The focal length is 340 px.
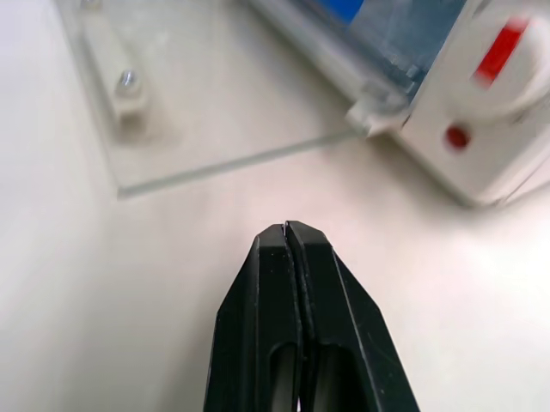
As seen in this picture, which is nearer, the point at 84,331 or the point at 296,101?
the point at 84,331

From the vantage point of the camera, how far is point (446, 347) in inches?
5.19

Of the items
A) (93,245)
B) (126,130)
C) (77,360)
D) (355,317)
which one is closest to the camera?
(355,317)

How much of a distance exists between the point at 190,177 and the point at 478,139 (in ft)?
0.460

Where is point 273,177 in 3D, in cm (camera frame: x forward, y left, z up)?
(18.5, -0.2, 1.5)

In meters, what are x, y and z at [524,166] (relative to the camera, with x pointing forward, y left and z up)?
(0.149, -0.113, 0.017)

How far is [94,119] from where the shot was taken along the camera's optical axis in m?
0.197

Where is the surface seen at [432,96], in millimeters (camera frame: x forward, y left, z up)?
(163, -79, 52)

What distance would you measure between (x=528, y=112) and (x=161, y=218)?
0.539 ft

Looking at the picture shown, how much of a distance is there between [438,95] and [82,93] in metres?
0.205

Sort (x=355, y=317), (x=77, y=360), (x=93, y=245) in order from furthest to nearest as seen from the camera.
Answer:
(x=93, y=245) > (x=77, y=360) > (x=355, y=317)

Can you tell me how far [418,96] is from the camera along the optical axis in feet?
0.568

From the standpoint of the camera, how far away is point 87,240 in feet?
0.490

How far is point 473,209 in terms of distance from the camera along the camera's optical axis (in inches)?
7.18

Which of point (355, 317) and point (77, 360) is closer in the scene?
point (355, 317)

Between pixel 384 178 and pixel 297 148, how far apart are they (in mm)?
53

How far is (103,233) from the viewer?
0.152 meters

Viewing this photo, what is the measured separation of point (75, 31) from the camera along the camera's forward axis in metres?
0.253

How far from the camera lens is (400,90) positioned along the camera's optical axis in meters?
0.190

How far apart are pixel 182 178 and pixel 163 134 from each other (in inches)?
1.39

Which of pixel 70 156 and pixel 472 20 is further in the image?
pixel 70 156

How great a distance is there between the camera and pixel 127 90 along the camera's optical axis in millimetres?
194
